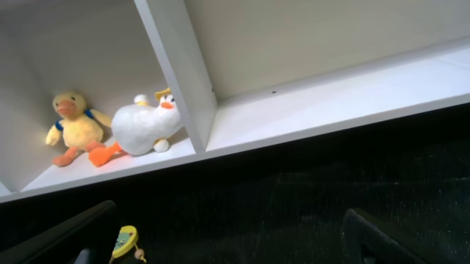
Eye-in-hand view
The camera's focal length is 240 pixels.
Q1. Estimate how far the duck near (73, 126) sits to the left or right of the gripper tips.
A1. 290 millimeters to the left.

Q2. How far sideways must you move the gripper to be aligned with the rattle near (125, 242)?
A2. 147 millimeters to the left.

Q3. Gripper vs the rattle near (125, 242) in the camera picture: move up or move down to point straight at it?
A3. Down.

Q4. Determine the axial distance between the fingertips and the rattle near (125, 242).
A4. 136 millimeters.

Q5. How far must you still advance to be level with the duck near (73, 126)?
A5. 301 millimeters.

